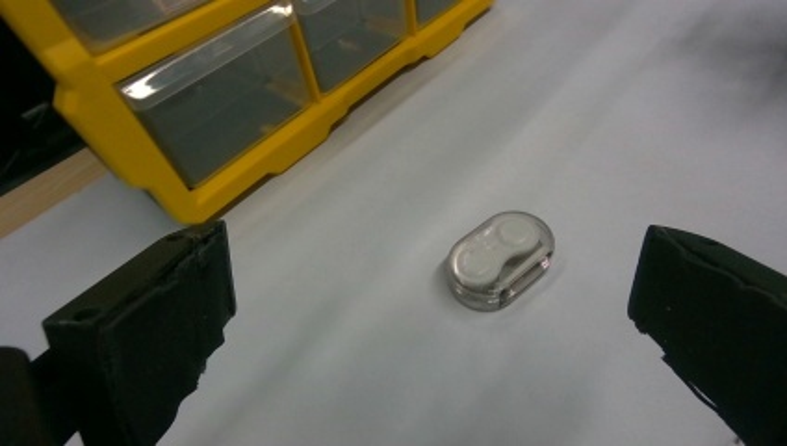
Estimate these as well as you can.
**Question:** How much length does the organiser seen at column 214, row 97 have? Round it.
**Answer:** 11 centimeters

